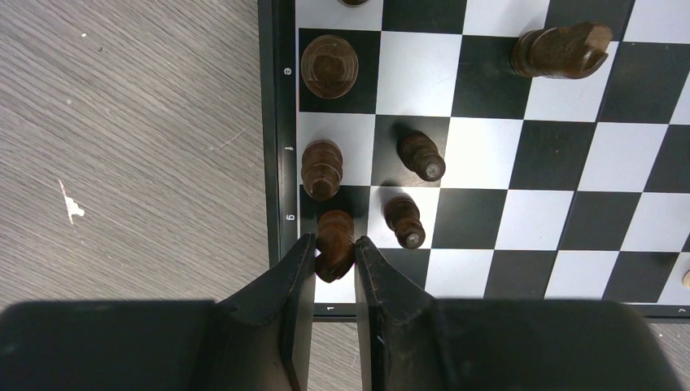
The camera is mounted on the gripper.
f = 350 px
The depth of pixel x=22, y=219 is 177 mm.
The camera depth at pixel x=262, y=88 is 143 mm.
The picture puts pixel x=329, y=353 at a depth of 215 mm.
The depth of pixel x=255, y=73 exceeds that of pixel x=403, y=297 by 74 mm.
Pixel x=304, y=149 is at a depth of 151 mm.
